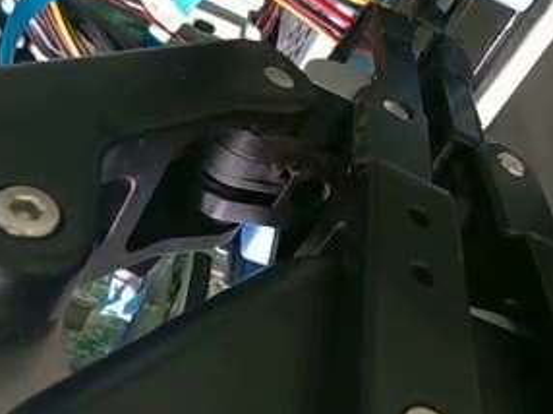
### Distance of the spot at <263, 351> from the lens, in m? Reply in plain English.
The spot at <263, 351> is at a depth of 0.075 m.

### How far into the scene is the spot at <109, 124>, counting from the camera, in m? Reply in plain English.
The distance from the camera to the spot at <109, 124> is 0.087 m.

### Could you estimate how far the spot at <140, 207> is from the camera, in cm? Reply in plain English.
The spot at <140, 207> has a depth from the camera of 10.0 cm.

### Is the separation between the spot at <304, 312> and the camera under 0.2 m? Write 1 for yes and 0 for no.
1

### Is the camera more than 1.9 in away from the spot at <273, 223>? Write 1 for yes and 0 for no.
1

